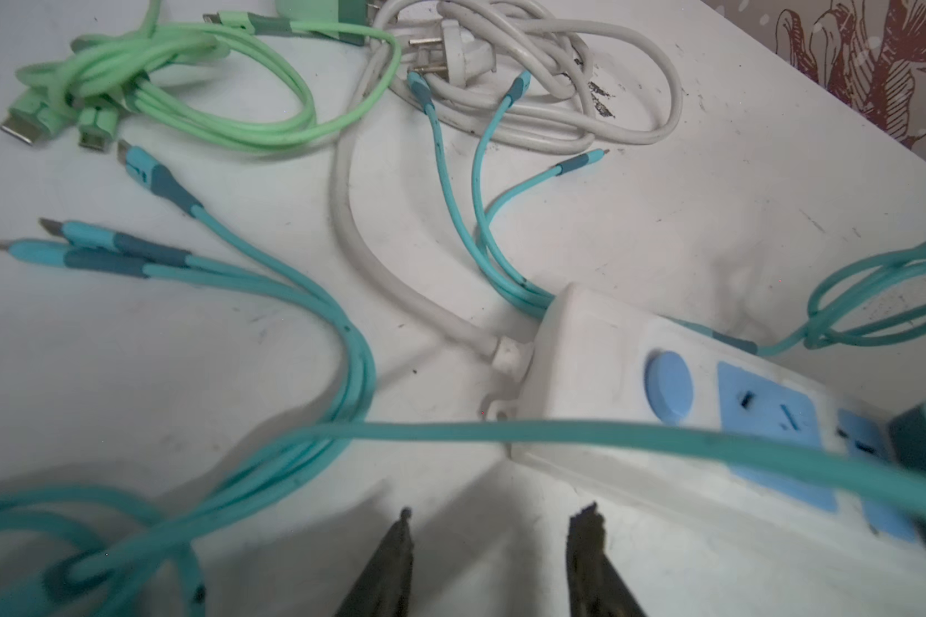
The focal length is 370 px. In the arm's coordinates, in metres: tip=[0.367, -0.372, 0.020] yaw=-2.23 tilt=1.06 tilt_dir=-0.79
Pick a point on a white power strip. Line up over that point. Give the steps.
White power strip: at (584, 340)
Going straight down, the gripper lands at: (474, 545)
Gap right in the picture ≈ 0.025 m
Gap up in the picture ≈ 0.046 m
Picture right, in the arm's axes = (cos(yaw), sin(yaw)) = (cos(-2.23), sin(-2.23)) = (-0.612, -0.790)
Picture up, in the arm's axes = (-sin(yaw), cos(yaw)) = (0.790, -0.612)
Move = gap right × picture right + gap up × picture up = 0.025 × (-0.612, -0.790) + 0.046 × (0.790, -0.612) = (0.021, -0.048) m
New position = tip + move = (0.367, -0.372) + (0.021, -0.048) = (0.388, -0.420) m
Length of the move = √(0.021² + (-0.048)²) = 0.052 m
Lined up to begin with (within 0.02 m)? 0.052 ≥ 0.02, so no
